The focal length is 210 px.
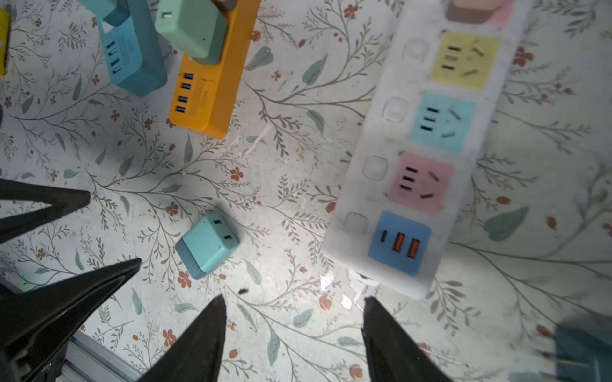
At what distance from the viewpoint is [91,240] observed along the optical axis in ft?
0.907

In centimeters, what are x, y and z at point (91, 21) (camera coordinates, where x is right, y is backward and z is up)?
(-28.2, -29.7, 21.4)

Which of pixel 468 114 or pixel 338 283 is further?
pixel 338 283

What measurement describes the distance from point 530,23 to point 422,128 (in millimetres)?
118

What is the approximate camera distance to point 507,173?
0.528 feet

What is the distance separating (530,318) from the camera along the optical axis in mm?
153

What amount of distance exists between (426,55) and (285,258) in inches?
7.52

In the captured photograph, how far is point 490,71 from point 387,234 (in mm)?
122

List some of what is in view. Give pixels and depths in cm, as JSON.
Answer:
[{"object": "white strip", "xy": [431, 166], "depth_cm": 14.9}, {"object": "green adapter", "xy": [192, 29], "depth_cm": 16.7}]

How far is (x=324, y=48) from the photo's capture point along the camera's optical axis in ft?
0.672

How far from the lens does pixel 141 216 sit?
10.07 inches

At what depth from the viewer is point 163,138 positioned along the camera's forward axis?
253mm

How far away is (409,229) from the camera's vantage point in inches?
5.92

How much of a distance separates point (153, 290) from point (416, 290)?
26.8cm

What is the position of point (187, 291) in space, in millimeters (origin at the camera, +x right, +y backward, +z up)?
(-116, -234, -107)

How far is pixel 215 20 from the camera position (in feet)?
0.596

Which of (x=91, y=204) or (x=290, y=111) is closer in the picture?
(x=290, y=111)

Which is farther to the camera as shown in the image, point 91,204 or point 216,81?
point 91,204
